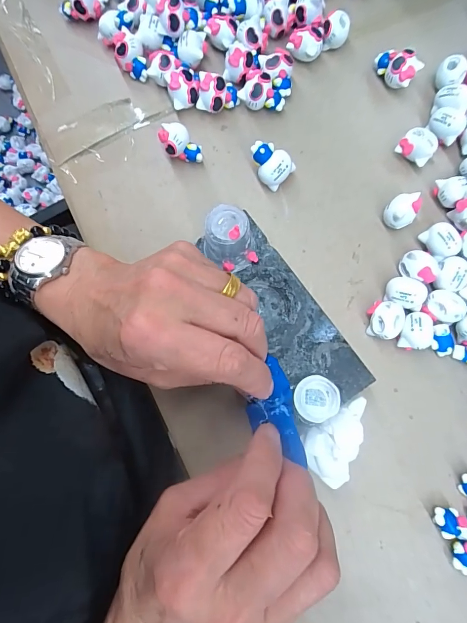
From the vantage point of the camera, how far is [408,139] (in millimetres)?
269

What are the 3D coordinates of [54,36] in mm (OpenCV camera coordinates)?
(-154, -237, 307)

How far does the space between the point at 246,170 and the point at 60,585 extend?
27.4 centimetres

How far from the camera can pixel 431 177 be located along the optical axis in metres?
0.282

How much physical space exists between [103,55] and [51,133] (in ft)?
0.266

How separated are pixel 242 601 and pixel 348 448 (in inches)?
4.68

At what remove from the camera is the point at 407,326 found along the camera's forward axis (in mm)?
241

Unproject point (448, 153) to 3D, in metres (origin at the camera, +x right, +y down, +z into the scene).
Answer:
(0.170, -0.125, 0.282)

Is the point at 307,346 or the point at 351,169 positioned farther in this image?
the point at 351,169

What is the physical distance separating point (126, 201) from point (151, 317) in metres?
0.154

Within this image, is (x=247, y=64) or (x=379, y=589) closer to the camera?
(x=379, y=589)

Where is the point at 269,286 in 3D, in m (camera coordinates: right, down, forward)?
(0.025, -0.017, 0.245)

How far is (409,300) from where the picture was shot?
9.56 inches

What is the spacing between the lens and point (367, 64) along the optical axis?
0.976 ft

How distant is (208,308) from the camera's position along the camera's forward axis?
0.557ft

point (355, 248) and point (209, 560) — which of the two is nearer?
point (209, 560)

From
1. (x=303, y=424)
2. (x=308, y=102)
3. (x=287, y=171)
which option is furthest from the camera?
(x=308, y=102)

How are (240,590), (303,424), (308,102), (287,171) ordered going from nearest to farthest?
(240,590)
(303,424)
(287,171)
(308,102)

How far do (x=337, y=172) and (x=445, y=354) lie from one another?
15.6 centimetres

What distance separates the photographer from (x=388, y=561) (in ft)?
0.741

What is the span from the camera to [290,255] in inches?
10.59

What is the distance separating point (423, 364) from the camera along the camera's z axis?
0.252m

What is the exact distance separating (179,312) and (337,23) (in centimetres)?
27.9
